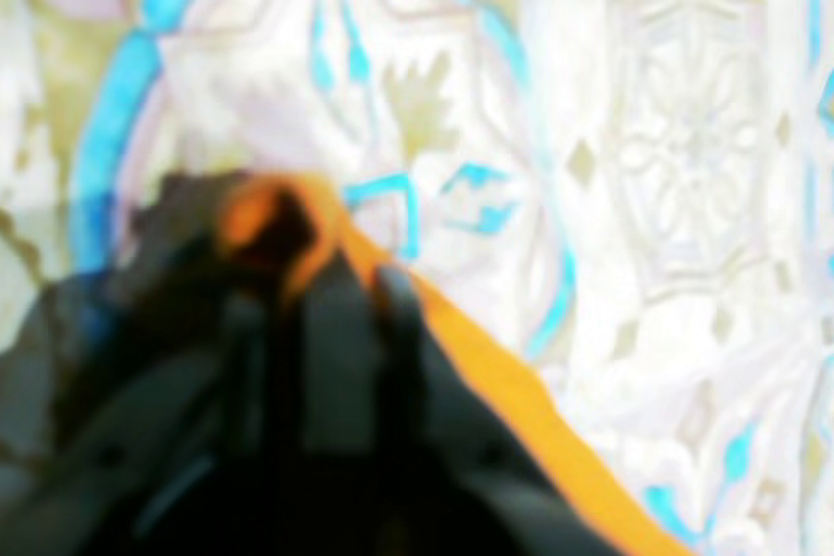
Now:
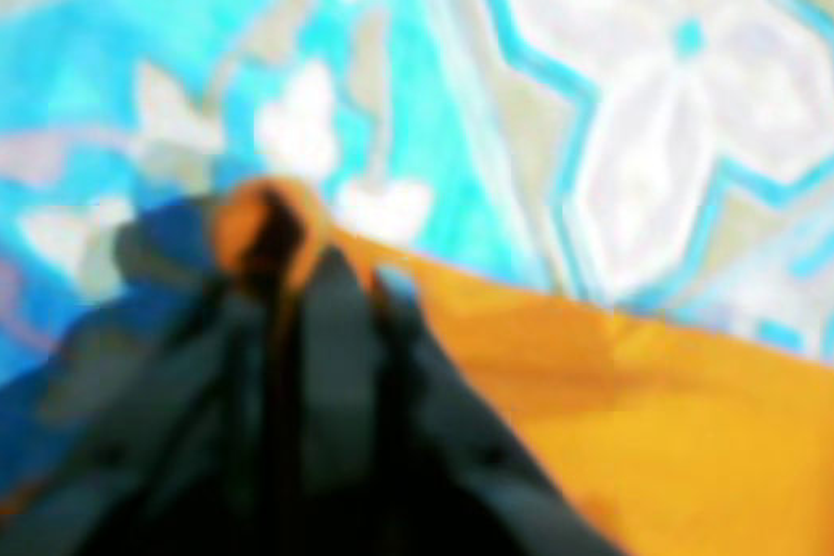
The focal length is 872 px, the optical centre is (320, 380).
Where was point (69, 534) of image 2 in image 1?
on the gripper
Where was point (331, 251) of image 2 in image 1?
on the gripper
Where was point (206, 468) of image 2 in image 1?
on the gripper
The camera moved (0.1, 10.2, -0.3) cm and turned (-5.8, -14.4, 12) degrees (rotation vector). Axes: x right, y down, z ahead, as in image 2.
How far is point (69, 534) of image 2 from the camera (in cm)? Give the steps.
Same point in image 1: it moves with the camera, so can't triangulate
Depth by eye ≈ 7.6 cm
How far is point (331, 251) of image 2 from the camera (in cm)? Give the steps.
Same point in image 1: it moves with the camera, so can't triangulate
Depth by eye ≈ 11.2 cm
